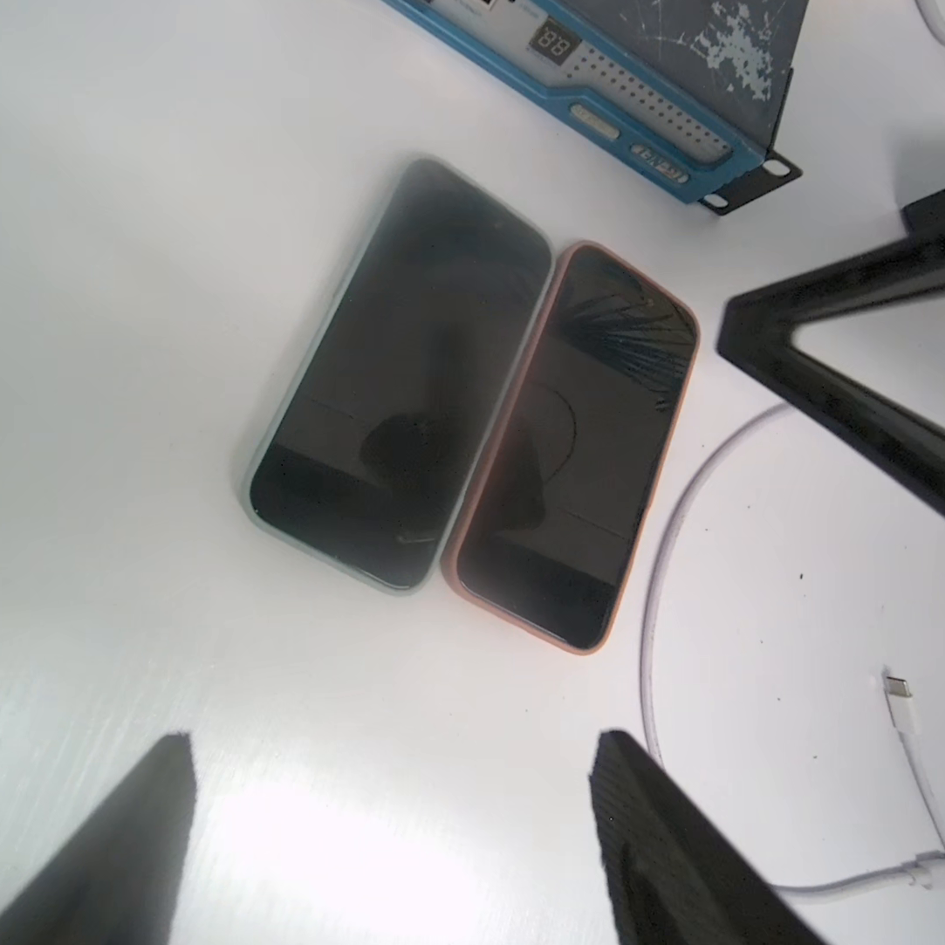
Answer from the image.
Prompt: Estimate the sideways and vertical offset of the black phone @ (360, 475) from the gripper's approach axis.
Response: left 1.0 centimetres, down 2.0 centimetres

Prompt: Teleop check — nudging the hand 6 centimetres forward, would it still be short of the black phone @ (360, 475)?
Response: yep

